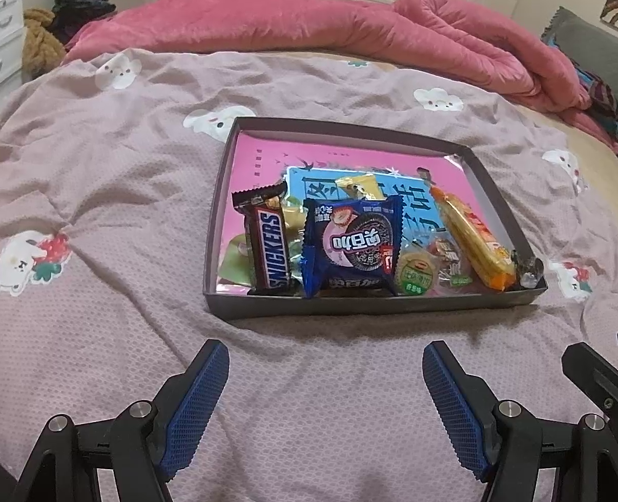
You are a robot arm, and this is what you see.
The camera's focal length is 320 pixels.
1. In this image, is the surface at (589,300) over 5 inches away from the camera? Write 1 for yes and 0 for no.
1
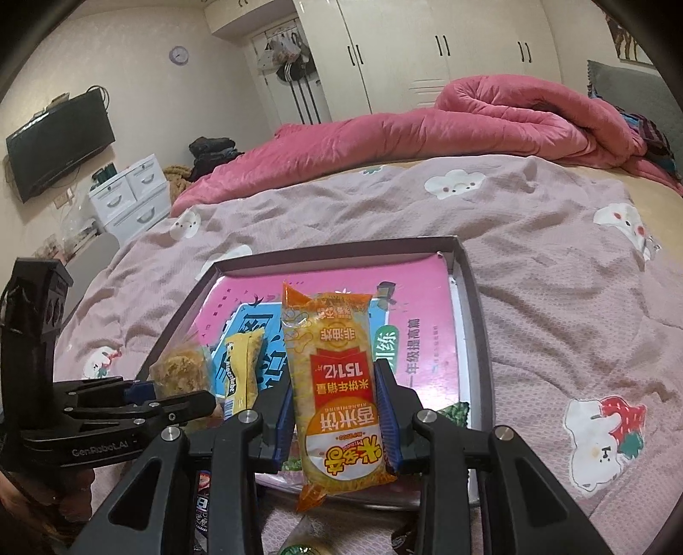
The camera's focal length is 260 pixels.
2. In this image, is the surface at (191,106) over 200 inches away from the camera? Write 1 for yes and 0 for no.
0
